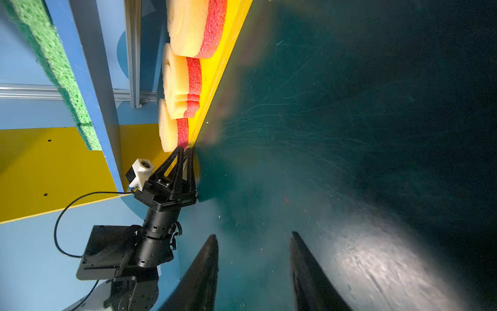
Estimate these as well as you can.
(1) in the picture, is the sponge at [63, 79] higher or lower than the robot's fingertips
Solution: higher
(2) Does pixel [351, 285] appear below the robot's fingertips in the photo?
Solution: yes
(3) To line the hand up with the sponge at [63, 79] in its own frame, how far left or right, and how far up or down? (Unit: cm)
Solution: 17.7cm to the left, 6.2cm up
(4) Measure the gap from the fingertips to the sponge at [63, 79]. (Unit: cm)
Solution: 22.0cm
